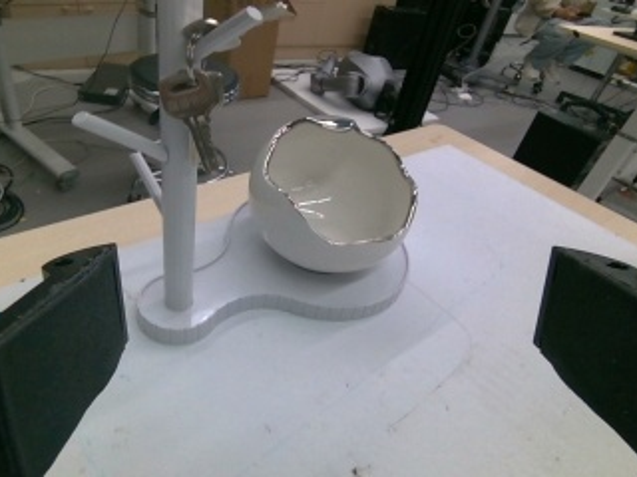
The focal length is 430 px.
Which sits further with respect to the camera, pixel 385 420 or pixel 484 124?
pixel 484 124

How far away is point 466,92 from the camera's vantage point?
3098mm

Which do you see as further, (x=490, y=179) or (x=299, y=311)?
(x=490, y=179)

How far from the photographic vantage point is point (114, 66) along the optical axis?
6.914ft

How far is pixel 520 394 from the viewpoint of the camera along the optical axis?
329mm

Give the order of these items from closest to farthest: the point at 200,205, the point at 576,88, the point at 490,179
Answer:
the point at 200,205, the point at 490,179, the point at 576,88

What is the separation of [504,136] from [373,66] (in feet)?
3.091

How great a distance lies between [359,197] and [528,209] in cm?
28.8

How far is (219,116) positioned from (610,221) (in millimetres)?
1761

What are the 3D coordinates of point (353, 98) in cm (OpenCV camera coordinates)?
(18.2, -75.1, 233.0)

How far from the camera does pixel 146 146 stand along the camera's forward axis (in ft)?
0.699

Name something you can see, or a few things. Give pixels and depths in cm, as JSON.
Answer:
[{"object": "eggshell bowl", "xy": [335, 203], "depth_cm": 39.5}, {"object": "white key tree", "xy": [178, 199], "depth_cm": 24.3}]

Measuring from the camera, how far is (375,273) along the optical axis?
1.244 ft

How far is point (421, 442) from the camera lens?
0.915 ft

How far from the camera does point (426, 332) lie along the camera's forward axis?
35.6 cm

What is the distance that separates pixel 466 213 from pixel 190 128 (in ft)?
1.295

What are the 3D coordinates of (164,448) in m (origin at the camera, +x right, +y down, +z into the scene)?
(-0.087, 0.119, 0.238)

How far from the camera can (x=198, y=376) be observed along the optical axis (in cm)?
27.7
